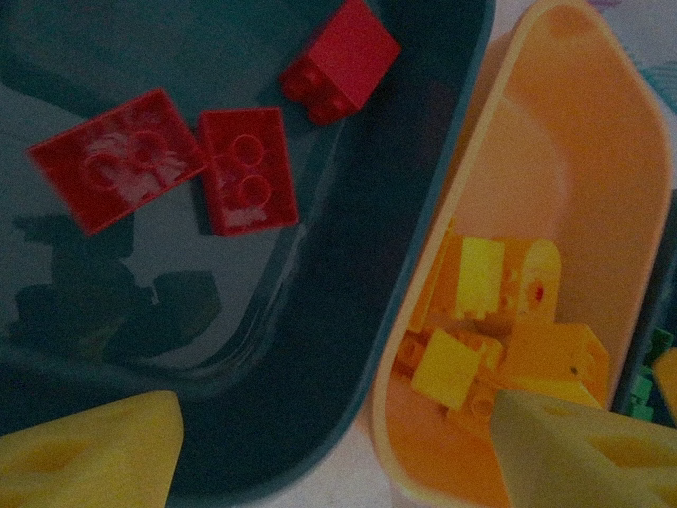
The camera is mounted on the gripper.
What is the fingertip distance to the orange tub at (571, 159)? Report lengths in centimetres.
26.7
